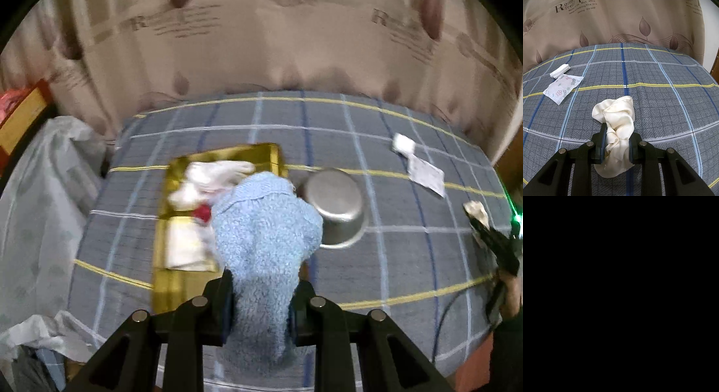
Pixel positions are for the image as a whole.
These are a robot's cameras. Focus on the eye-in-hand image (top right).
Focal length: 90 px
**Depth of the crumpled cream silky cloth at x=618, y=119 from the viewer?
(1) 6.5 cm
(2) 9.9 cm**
2

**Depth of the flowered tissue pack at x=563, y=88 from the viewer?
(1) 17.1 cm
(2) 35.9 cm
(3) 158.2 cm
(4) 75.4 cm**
1

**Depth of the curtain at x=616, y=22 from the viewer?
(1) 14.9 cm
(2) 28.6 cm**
2

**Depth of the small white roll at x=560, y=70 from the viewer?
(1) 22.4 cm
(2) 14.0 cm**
1

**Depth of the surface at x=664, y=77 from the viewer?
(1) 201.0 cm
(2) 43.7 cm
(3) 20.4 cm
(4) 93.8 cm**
3

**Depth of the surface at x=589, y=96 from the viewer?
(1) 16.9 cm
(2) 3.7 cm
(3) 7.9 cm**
1

